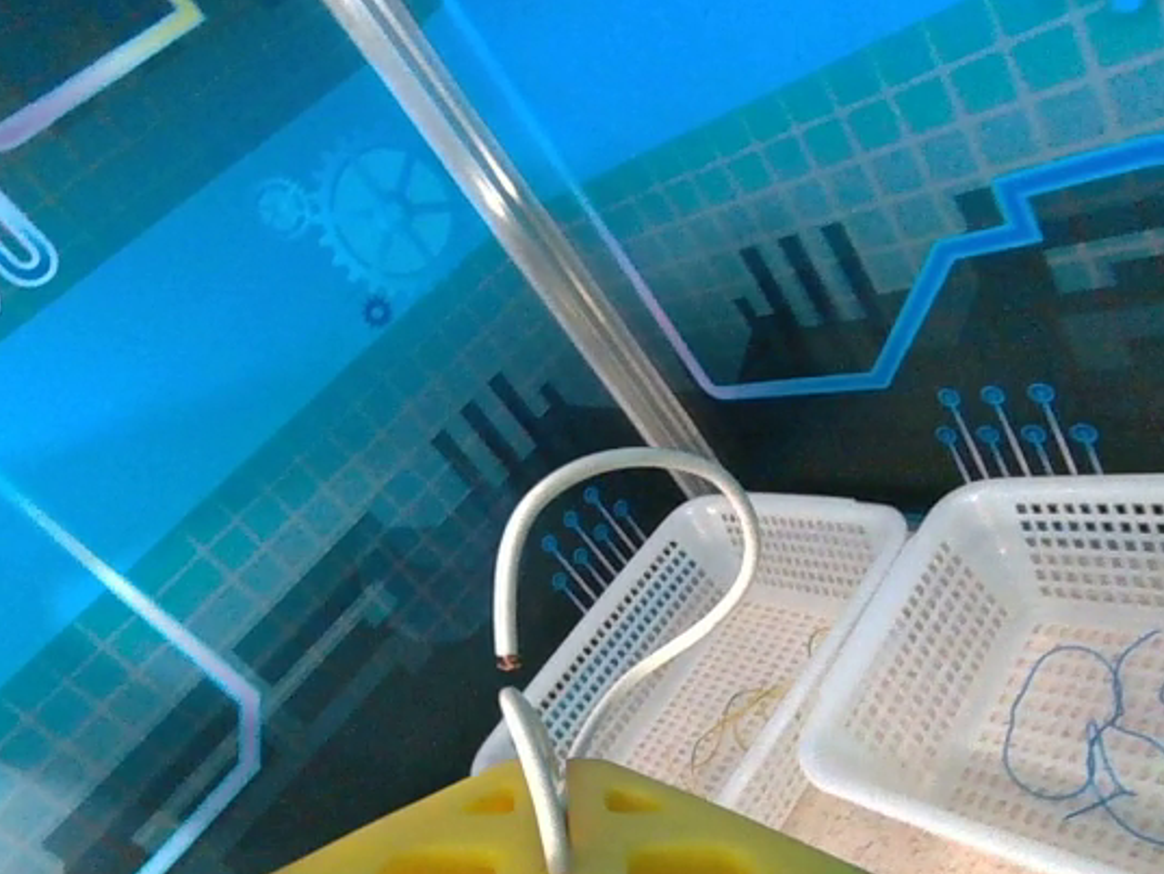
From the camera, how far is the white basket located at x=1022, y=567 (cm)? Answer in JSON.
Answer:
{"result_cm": 61}
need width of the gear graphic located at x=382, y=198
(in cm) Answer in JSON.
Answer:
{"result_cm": 13}
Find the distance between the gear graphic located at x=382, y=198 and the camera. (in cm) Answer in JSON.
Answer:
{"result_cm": 79}
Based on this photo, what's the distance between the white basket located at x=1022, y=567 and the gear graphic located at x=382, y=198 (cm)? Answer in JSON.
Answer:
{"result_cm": 62}
